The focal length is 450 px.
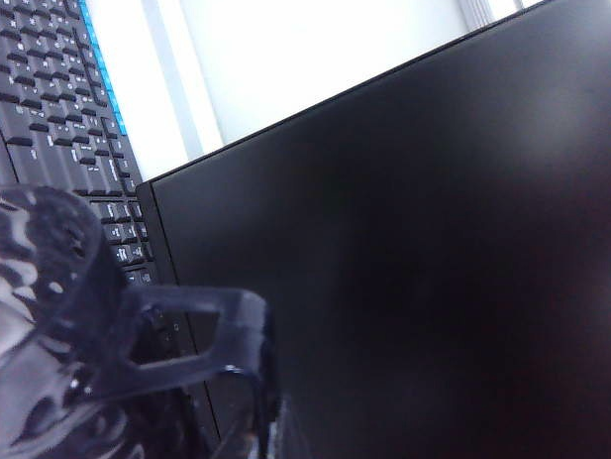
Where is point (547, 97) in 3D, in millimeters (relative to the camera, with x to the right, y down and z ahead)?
(124, -68, 231)

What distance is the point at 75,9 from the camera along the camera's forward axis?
0.428m

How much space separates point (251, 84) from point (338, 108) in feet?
0.554

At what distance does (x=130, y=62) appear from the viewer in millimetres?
446

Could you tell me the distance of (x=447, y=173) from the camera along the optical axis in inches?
9.88

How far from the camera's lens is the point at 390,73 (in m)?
0.264

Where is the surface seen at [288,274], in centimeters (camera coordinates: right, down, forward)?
(-1.1, 2.9, 28.9)

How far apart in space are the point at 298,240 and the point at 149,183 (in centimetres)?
12.6

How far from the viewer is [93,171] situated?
38.0cm

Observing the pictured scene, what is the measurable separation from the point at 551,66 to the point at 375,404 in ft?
0.683

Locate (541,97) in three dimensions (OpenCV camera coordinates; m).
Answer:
(0.122, -0.068, 0.232)

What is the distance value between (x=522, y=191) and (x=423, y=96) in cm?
7.6

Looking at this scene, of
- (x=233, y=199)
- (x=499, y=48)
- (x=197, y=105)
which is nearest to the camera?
(x=499, y=48)

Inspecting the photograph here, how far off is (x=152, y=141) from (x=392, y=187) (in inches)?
10.85

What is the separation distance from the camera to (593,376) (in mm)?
224

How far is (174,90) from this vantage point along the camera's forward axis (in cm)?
43.2

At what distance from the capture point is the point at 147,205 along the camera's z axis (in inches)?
13.11

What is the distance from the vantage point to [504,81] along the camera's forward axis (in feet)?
0.783

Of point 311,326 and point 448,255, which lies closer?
point 448,255

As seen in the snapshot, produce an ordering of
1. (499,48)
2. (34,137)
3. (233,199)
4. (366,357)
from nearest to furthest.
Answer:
(499,48)
(366,357)
(233,199)
(34,137)

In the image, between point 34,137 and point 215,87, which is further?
point 215,87

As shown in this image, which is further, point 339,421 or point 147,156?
point 147,156

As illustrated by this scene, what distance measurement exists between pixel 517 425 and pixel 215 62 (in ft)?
1.249
